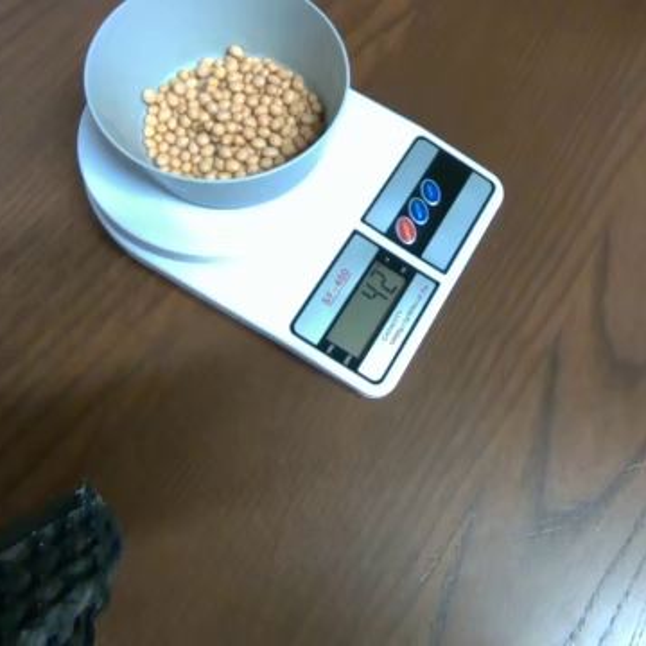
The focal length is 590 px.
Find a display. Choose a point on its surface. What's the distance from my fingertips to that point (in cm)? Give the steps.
Where the fingertips would meet: pixel (388, 529), depth ≈ 9.5 cm
Display: pixel (379, 289), depth ≈ 31.4 cm
Ahead = object depth - fingertip depth = 31.4 - 9.5 = 21.9 cm
Right of the fingertips ≈ -0.7 cm
Down from the fingertips ≈ -5.2 cm
Distance = √(ahead² + right² + down²) = √(21.9² + (-0.7)² + (-5.2)²) = 22.5 cm
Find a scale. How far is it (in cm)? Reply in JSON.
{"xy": [331, 262], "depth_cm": 31.1}
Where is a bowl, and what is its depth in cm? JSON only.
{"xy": [160, 34], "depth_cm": 29.5}
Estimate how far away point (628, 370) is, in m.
0.335
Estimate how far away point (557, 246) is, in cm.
35.5
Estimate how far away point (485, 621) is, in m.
0.284
